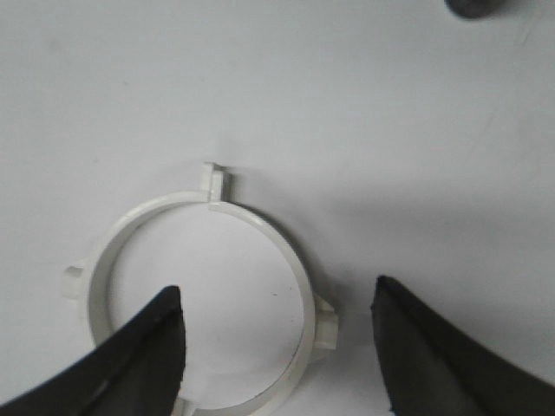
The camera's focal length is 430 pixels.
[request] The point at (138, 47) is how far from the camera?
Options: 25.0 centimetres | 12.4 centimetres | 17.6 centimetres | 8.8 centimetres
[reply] 25.0 centimetres
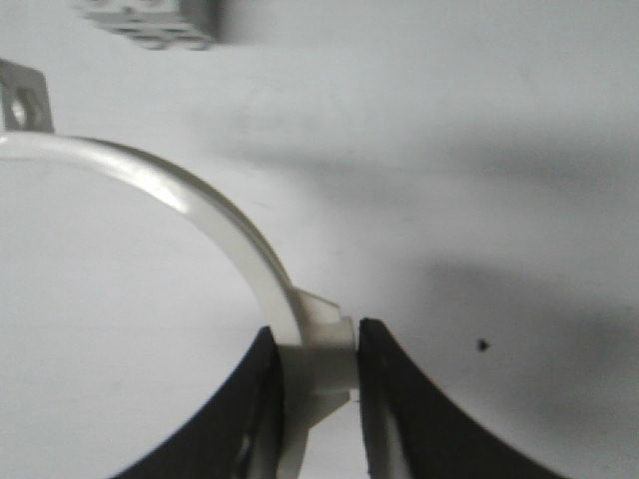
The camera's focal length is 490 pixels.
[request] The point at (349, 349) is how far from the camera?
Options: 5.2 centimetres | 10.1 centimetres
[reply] 10.1 centimetres
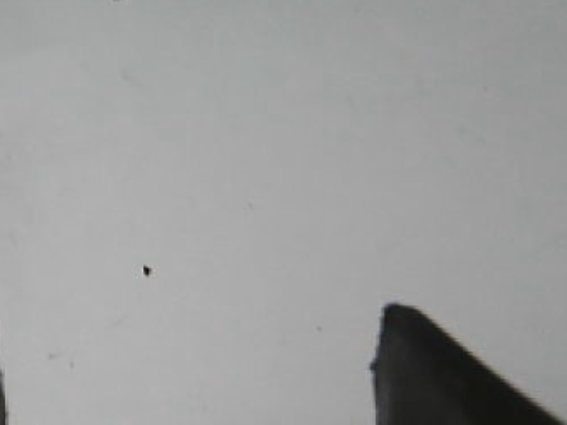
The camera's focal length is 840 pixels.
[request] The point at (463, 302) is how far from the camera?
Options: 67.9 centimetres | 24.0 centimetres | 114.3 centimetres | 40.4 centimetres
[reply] 40.4 centimetres
